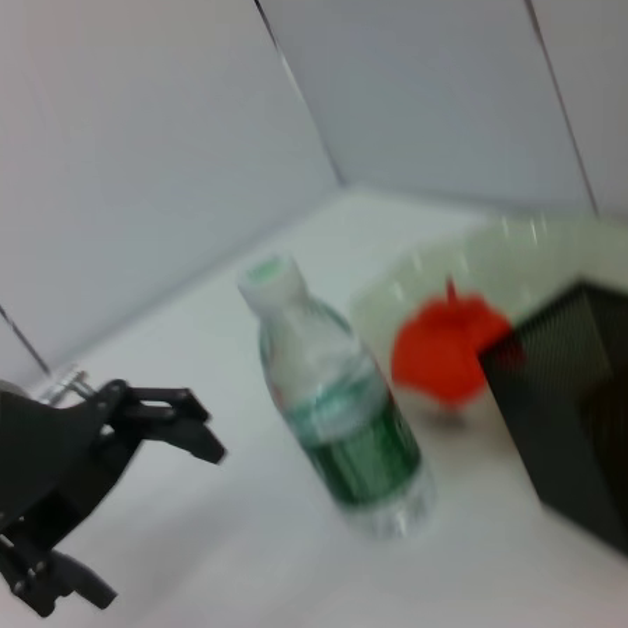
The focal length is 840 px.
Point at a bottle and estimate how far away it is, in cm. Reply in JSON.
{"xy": [326, 383], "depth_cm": 43.6}
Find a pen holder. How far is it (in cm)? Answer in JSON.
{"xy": [590, 397], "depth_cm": 35.2}
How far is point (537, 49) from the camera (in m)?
0.644
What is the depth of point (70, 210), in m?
0.890
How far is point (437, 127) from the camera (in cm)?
81.0
